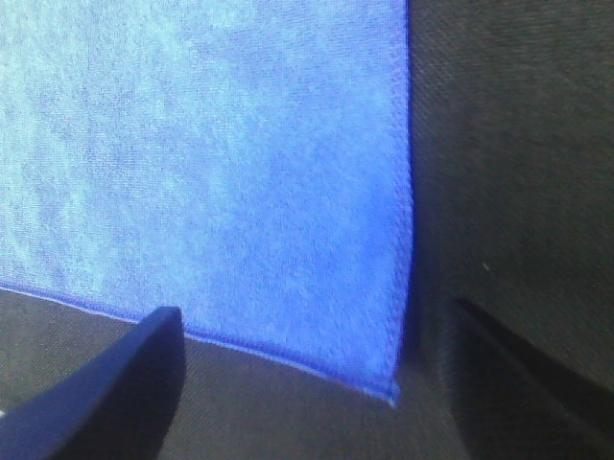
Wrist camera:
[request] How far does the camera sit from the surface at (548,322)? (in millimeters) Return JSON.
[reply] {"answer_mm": 148}
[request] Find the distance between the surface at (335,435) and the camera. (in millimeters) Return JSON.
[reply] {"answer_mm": 190}
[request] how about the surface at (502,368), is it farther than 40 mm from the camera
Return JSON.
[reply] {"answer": true}
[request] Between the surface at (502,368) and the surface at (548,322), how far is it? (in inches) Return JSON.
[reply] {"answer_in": 2.8}
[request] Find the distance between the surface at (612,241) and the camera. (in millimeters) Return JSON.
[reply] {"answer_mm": 137}
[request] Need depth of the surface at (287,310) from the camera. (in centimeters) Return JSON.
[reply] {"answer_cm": 19.3}
